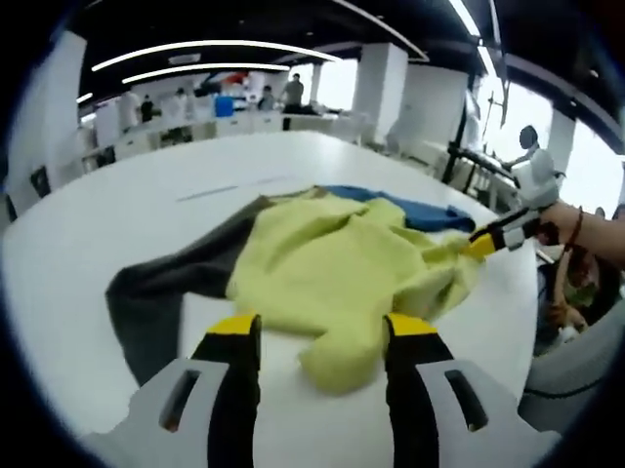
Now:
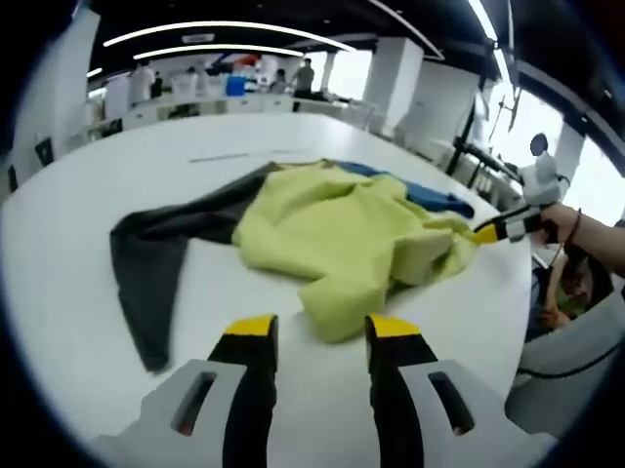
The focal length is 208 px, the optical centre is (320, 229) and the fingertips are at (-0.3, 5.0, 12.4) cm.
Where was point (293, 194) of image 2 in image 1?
[285, 235]
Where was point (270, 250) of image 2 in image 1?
[267, 303]
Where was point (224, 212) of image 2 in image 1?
[215, 262]
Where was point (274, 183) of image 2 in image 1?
[265, 224]
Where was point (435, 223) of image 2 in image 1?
[436, 252]
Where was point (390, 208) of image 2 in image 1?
[387, 240]
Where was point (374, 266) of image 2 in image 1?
[375, 315]
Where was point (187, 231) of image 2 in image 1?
[180, 286]
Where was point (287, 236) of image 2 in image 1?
[283, 286]
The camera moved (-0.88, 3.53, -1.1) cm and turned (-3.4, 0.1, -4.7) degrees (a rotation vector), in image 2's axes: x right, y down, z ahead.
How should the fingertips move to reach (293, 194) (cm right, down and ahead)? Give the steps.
Match in image 1: (285, 235)
Lens distortion: small
With the camera's turn undone = (285, 235) rotated by (3.4, -0.1, 4.7) degrees = (285, 220)
Disparity in y = 220 - 194 = 26 px
Pixels from centre = 220 - 229 = -9 px
Depth = (focal length · move down - pixels from centre · move ahead) / disparity = (208 · 3.53 - (-9) · (-1.1)) / 26 = (734.24 - 9.9) / 26 = 724.34 / 26 = 27.9 cm
Right of the camera = (x - centre x) · depth / focal length = (293 - 320) · 27.9 / 208 = -3.6 cm
Down from the camera = (y - centre y) · depth / focal length = (194 - 229) · 27.9 / 208 = -4.7 cm
From the fingertips = (right, down, depth) - fingertips = (-3.6, -4.7, 27.9) - (-0.3, 5.0, 12.4) = (-3.3, -9.7, 15.5) cm
Between the fingers? no
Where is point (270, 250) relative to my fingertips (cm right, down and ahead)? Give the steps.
Match in image 1: (267, 303)
Lens distortion: too large to triangulate
Depth by eye ≈ 19.8 cm
Right of the camera = (x - centre x) · depth / focal length = (270 - 320) · 19.8 / 208 = -4.8 cm
Down from the camera = (y - centre y) · depth / focal length = (250 - 229) · 19.8 / 208 = 2.0 cm
From the fingertips = (right, down, depth) - fingertips = (-4.8, 2.0, 19.8) - (-0.3, 5.0, 12.4) = (-4.5, -3.0, 7.4) cm
Between the fingers? no
